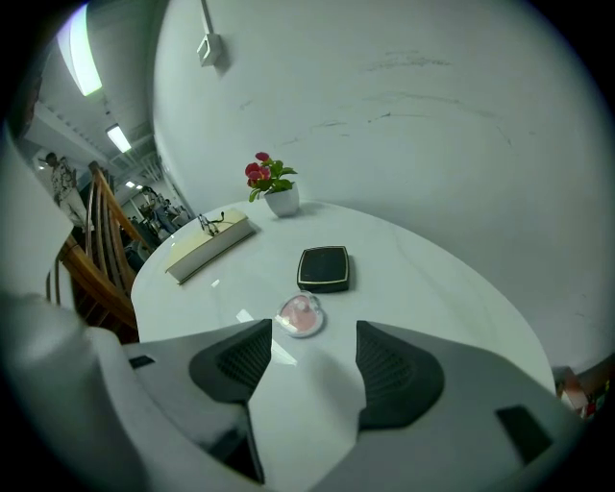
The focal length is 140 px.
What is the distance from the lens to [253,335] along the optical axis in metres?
0.074

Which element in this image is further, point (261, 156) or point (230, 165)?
point (230, 165)

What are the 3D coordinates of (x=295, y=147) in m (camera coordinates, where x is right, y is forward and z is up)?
(-0.032, 0.318, 0.257)

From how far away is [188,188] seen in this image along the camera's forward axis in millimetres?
1577

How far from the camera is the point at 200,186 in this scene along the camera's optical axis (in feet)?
3.650

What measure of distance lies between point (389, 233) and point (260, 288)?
232mm

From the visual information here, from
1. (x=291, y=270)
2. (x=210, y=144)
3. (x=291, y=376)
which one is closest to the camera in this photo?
(x=291, y=376)

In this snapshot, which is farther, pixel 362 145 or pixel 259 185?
pixel 259 185

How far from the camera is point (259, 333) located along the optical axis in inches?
3.20

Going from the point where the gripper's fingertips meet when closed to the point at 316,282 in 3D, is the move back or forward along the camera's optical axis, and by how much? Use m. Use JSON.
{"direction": "forward", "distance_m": 0.066}

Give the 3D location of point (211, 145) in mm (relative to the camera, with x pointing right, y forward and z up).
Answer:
(-479, 548, 518)

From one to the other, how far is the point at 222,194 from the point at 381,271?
3.329 ft

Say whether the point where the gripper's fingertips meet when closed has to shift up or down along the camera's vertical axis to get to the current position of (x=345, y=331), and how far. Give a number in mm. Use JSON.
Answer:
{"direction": "down", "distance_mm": 33}

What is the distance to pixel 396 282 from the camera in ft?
0.533

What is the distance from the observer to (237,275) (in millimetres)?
246

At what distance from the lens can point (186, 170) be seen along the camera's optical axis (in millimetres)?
1156

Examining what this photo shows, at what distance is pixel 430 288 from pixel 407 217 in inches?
6.40

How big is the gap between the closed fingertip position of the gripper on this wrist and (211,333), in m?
0.063

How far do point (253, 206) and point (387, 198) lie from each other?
447 mm

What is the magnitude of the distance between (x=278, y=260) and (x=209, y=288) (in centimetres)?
14.6

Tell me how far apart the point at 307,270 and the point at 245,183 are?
56.2 cm

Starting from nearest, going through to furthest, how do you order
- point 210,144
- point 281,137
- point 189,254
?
point 189,254
point 281,137
point 210,144

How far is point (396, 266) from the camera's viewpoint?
0.589 feet

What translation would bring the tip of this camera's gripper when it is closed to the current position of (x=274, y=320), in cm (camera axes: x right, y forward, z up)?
(-3.5, 6.1, -3.5)

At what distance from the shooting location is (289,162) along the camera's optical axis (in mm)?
362

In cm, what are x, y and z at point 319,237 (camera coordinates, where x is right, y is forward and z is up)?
(2.1, 26.9, 2.2)
